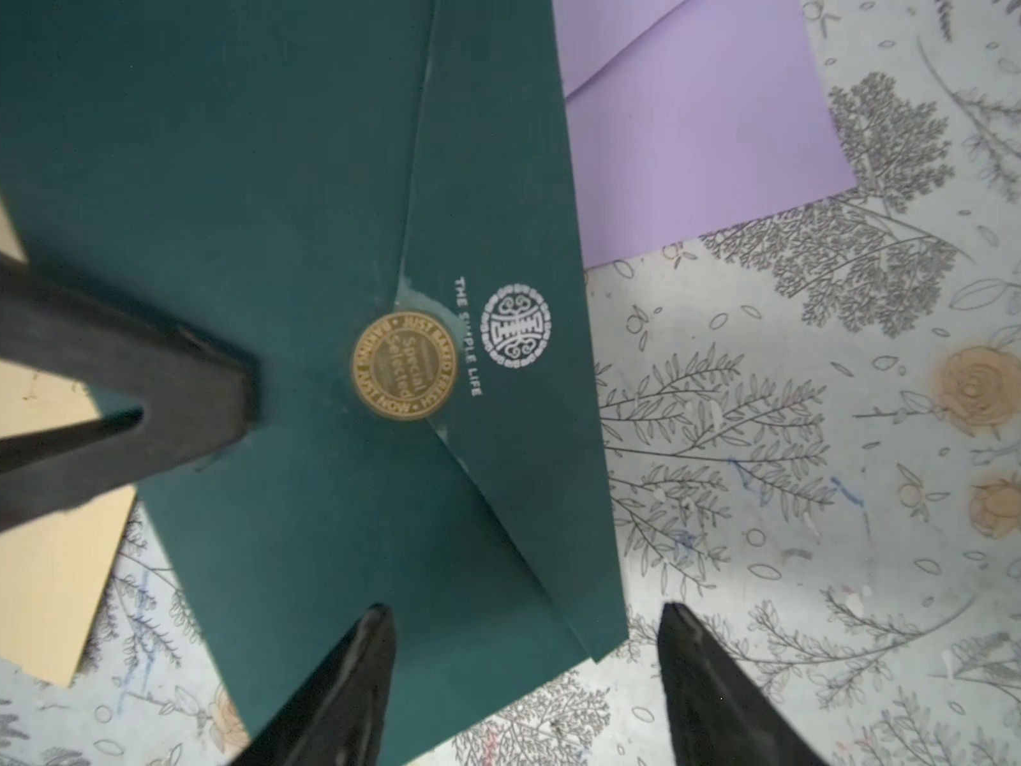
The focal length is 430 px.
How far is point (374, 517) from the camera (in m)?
0.105
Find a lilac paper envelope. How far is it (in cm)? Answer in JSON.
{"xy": [702, 131], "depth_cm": 15.9}
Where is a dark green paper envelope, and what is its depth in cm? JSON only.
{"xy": [291, 199], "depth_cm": 8.8}
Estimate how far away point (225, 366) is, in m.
0.084
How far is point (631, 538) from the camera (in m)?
0.153
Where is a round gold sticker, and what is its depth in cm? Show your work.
Location: (403, 365)
Endpoints: (402, 420), (407, 310)
Size in the image = sqrt((407 - 402)**2 + (420 - 310)**2) = 110 px
Real size ~ 2.5 cm
Depth = focal length * real size / size in the image = 430 * 2.5 / 110 = 9.8 cm
